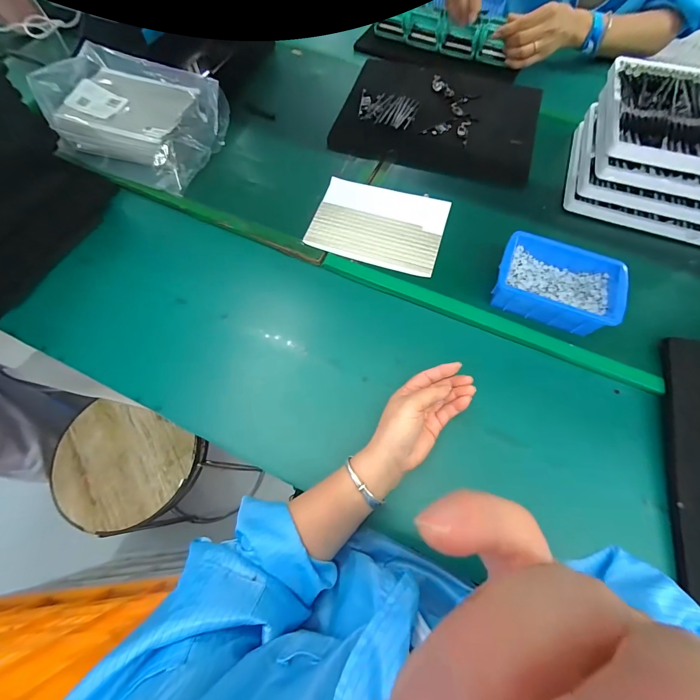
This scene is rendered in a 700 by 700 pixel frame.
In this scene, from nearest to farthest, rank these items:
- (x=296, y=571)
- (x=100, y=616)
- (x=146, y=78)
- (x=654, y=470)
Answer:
(x=296, y=571) < (x=654, y=470) < (x=100, y=616) < (x=146, y=78)

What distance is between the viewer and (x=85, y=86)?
535mm

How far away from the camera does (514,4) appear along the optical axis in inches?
31.60

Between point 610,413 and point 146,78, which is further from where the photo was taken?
point 146,78

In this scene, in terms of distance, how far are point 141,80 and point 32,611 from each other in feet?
2.984

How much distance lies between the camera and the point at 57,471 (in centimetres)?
62.5

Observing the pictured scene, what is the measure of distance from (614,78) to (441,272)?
0.370 m

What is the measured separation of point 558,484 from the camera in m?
0.383

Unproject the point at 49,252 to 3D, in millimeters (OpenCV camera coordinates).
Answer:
(-452, -146, 475)

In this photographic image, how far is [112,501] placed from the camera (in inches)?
23.64

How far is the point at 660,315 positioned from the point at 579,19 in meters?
0.579

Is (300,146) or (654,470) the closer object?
(654,470)

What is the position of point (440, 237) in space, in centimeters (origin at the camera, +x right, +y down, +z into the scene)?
(13.7, -17.1, 48.0)

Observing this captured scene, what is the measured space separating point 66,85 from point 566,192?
2.757 feet

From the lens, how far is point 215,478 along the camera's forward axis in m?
1.042

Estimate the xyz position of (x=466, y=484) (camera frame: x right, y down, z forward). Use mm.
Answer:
(140, 162, 381)

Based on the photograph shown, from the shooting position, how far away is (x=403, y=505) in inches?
14.38

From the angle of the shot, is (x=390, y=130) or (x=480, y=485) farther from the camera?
(x=390, y=130)

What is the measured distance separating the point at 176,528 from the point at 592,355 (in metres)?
1.257

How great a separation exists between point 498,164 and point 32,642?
0.957m

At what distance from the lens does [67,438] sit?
0.646 meters

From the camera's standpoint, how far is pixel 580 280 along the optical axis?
1.402 feet

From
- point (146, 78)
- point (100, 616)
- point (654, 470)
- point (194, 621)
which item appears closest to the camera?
point (194, 621)
